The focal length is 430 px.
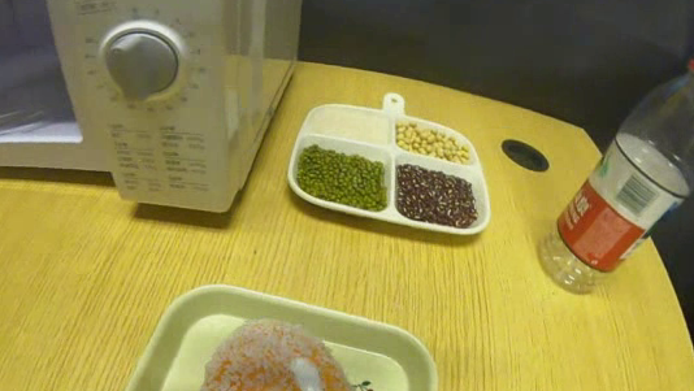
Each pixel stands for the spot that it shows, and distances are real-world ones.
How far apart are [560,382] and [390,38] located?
0.412 metres

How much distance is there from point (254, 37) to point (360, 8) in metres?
0.270

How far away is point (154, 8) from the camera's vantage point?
0.141 m

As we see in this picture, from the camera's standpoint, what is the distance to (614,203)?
203mm

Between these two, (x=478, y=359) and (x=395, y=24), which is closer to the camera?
(x=478, y=359)

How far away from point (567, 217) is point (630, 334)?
0.366 ft

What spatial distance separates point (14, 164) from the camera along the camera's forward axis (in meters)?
0.240

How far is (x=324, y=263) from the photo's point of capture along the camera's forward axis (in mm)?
239

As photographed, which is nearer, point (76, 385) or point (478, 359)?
point (76, 385)

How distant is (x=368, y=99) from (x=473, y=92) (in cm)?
15.3

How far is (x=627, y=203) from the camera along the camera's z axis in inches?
7.72

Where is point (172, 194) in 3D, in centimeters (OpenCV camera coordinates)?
(-9.9, -0.4, 22.4)

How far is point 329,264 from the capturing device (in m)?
0.239

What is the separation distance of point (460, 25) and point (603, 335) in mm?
381

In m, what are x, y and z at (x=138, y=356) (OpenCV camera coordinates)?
(-0.104, 0.087, 0.172)

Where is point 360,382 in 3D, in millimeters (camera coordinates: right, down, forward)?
(9, 102, 183)

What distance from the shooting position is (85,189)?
25.9 centimetres

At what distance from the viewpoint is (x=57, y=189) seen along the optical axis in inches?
10.06

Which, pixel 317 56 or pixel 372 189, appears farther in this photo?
pixel 317 56

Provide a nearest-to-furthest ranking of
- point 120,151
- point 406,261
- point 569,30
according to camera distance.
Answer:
point 120,151
point 406,261
point 569,30

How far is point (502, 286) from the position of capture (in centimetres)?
24.8

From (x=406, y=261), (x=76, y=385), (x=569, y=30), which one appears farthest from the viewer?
(x=569, y=30)

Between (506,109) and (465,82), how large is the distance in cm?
5.9
